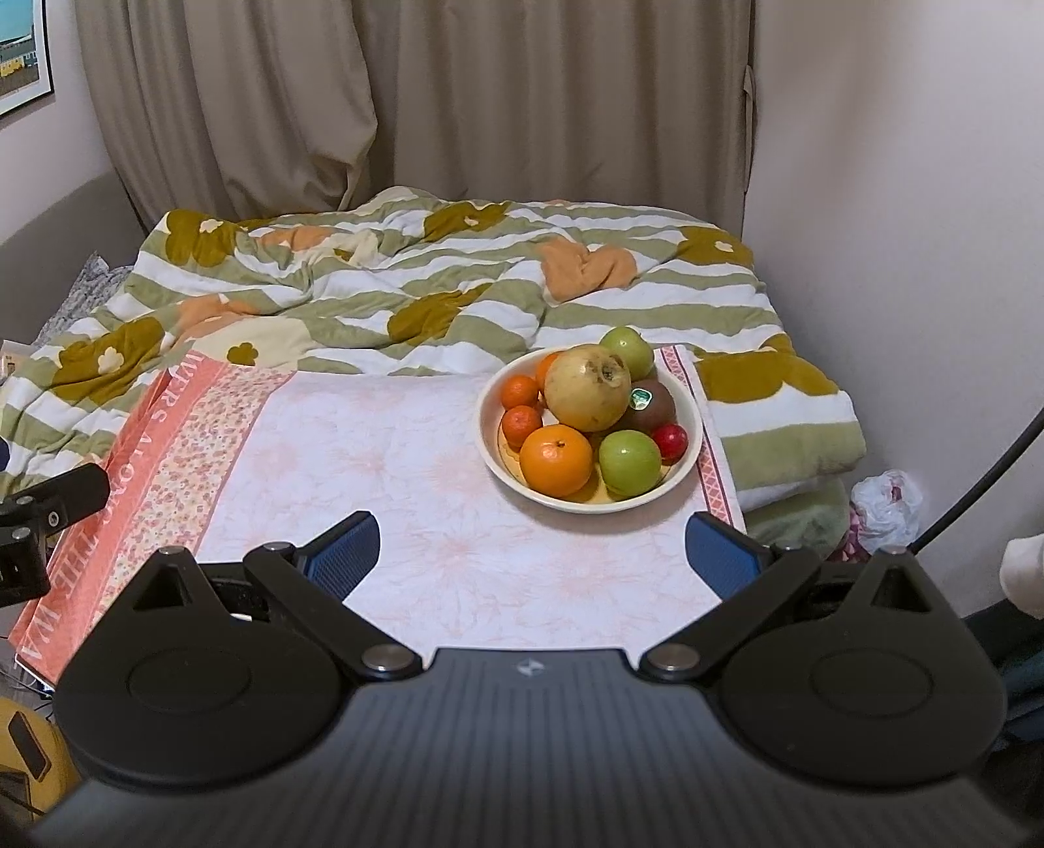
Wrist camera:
(1) Would you mind estimating how wide the large yellow fruit at (x=588, y=381) is? A rough figure will do.
Solution: Roughly 7 centimeters.
(2) Set the gripper width for the green apple at (x=628, y=457): how wide is it? A rough figure will do.
Solution: Roughly 5 centimeters.
(3) Find which of the green apple at (x=628, y=457) and the green striped flowered quilt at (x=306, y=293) lies farther from the camera.
Solution: The green striped flowered quilt.
